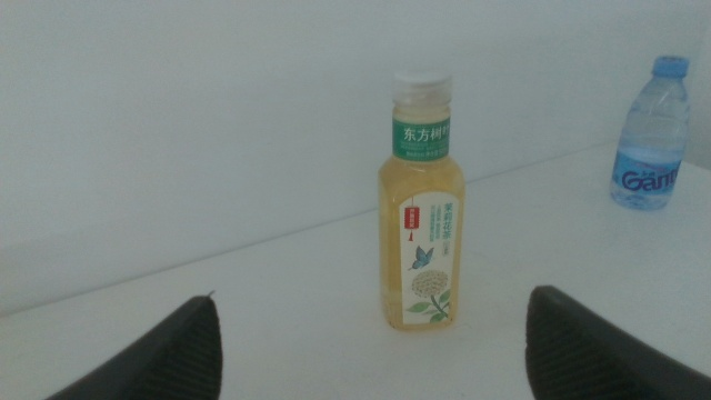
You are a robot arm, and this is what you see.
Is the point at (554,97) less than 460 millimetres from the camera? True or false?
False
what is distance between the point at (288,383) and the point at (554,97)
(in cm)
About 48.8 centimetres
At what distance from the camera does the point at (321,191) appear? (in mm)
About 546 millimetres
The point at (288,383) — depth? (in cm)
About 36.6 centimetres
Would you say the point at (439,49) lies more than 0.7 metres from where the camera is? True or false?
False
